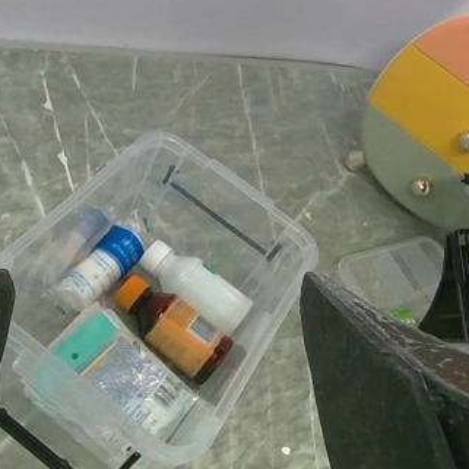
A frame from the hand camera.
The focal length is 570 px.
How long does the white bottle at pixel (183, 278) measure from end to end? 9.9 centimeters
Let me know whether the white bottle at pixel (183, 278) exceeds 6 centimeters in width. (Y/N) N
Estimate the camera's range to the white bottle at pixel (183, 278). 47.9 centimeters
